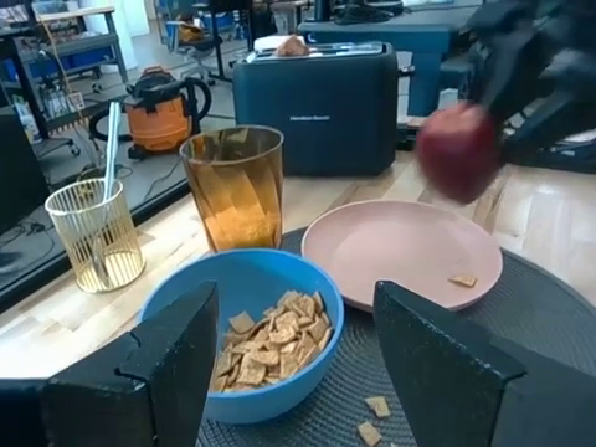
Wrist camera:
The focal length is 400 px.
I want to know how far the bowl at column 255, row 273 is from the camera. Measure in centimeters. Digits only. 36.2
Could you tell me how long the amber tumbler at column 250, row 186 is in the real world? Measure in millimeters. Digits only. 115
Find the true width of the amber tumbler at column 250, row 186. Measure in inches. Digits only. 3.0
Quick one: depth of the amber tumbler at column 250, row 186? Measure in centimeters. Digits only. 33.1
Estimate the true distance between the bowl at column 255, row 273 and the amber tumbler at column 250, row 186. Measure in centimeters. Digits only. 8.1
